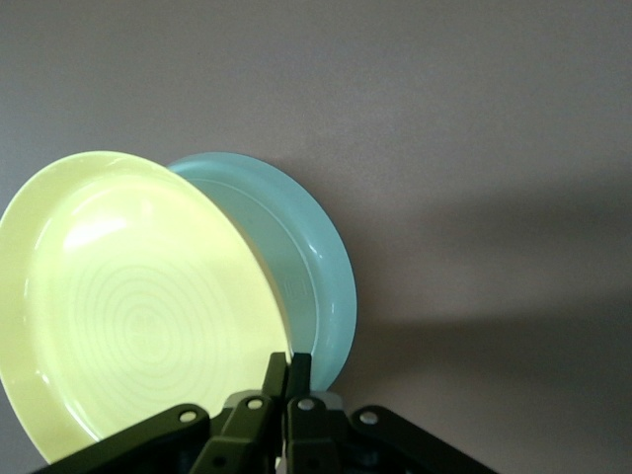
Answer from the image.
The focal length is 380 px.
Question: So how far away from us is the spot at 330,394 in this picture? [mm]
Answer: 129 mm

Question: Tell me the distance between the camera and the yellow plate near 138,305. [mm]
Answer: 196 mm

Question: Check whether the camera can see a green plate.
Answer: yes

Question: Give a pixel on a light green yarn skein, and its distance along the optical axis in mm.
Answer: not in view

